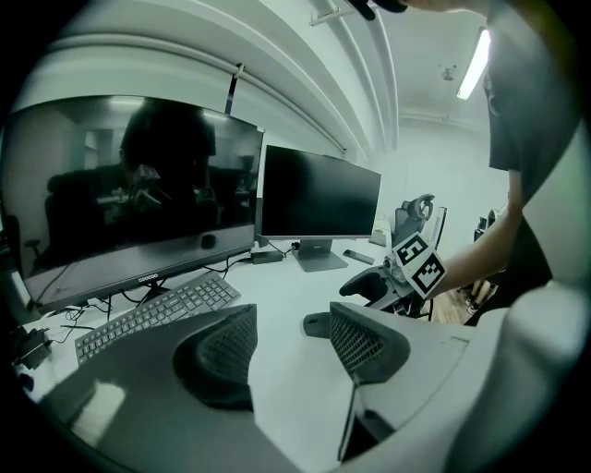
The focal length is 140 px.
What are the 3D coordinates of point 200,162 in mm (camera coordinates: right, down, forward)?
(-202, -158, 246)

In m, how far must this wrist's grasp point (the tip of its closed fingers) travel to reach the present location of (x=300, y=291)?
0.333

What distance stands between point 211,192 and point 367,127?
2.295 metres

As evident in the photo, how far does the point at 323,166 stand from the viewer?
479mm

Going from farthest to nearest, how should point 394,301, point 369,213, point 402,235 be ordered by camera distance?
point 402,235 → point 369,213 → point 394,301

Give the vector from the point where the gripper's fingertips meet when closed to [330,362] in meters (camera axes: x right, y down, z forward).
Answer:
(0.061, 0.196, 0.103)

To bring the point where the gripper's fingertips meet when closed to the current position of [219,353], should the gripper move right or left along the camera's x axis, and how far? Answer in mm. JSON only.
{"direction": "left", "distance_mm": 47}

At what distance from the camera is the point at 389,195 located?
7.846ft

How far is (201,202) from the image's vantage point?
0.279 m

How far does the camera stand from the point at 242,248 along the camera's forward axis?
417 millimetres

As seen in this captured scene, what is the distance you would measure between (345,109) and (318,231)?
145.2 cm

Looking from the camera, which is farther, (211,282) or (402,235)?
(402,235)

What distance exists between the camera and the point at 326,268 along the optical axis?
0.561m

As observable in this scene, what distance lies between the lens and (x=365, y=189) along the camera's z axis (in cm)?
56.9

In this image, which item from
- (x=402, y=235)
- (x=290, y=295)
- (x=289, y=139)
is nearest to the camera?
(x=290, y=295)

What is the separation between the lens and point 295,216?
19.84 inches

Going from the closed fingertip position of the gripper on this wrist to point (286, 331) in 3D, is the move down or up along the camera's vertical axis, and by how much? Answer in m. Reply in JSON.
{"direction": "down", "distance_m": 0.164}

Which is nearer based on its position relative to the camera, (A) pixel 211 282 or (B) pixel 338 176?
(A) pixel 211 282

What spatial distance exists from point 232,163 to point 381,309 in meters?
0.440

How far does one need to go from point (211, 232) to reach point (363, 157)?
267.6cm

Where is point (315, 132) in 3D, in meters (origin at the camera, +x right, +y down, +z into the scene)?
(0.204, -1.036, 1.206)

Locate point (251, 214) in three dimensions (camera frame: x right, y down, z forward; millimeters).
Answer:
(-131, -63, 409)

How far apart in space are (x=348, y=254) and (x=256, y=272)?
0.479m

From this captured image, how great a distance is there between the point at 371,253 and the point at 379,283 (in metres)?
0.596

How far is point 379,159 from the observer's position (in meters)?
2.332

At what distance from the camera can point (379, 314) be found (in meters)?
0.063

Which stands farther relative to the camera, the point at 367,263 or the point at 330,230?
the point at 367,263
